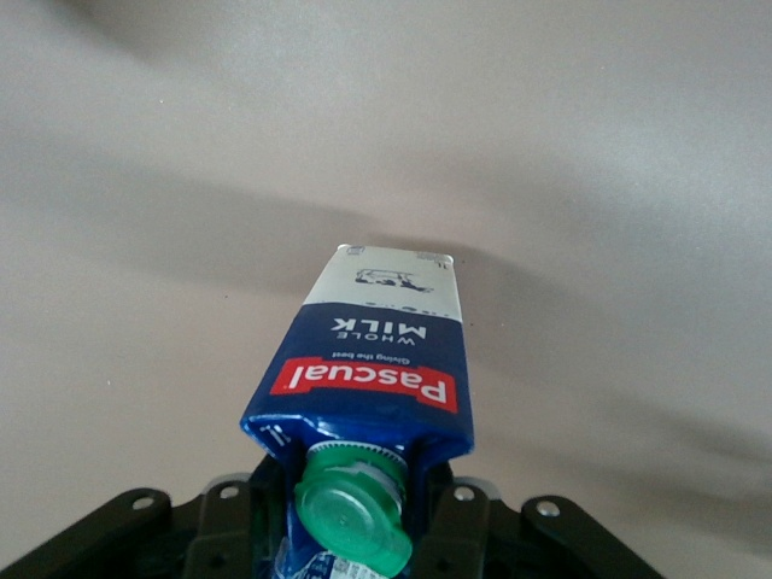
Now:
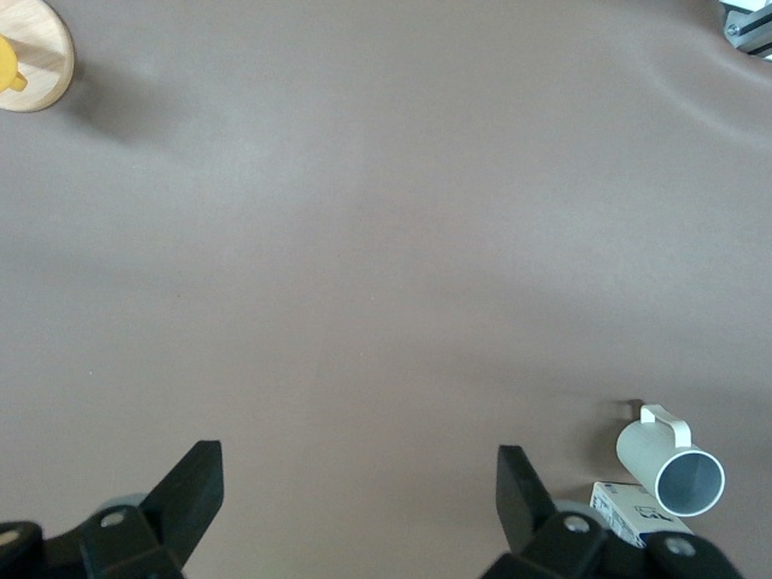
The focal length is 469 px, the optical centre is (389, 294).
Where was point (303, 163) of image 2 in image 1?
[428, 115]
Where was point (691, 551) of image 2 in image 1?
on the gripper
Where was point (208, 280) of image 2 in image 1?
[268, 279]
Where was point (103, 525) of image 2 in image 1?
on the gripper
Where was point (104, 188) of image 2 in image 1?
[115, 131]
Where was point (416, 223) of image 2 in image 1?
[588, 224]
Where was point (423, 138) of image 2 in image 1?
[630, 88]
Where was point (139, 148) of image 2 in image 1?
[168, 70]
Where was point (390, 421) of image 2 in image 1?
[496, 473]
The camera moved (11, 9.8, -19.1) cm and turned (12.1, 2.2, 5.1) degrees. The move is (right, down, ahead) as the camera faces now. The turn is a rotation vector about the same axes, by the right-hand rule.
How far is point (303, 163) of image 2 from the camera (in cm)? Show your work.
In image 1: (428, 115)
Lens distortion: small
Corrected for the turn = (428, 115) rotated by (-12.1, -2.2, -5.1) degrees = (397, 220)
Parallax in x = 397 - 303 = 94 px
Pixels from centre = 397 - 389 = 8 px
Depth = (focal length · move right - pixels from centre · move ahead) / parallax = (469 · 11 - 8 · (-19.1)) / 94 = (5159 - (-152.8)) / 94 = 5311.8 / 94 = 56.5 cm
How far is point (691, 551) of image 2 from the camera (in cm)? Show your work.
In image 1: it moves with the camera, so can't triangulate
Depth by eye ≈ 9.3 cm
